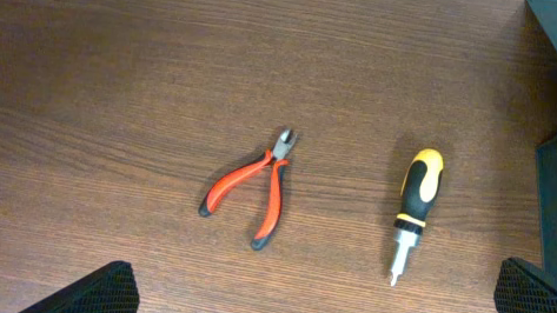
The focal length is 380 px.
Sideways move to line up with the screwdriver at <420, 184>, please. Roughly is fine.
Answer: Right: 9 centimeters
Teleop check — nudging the hand 40 centimeters forward, would it still be short of the orange-and-black pliers at <274, 155>?
Answer: No
After going 16 centimeters forward, am I still short of the screwdriver at <420, 184>?
Answer: Yes
Left of the end effector or right of it, where's the orange-and-black pliers at <274, 155>?
Answer: Left
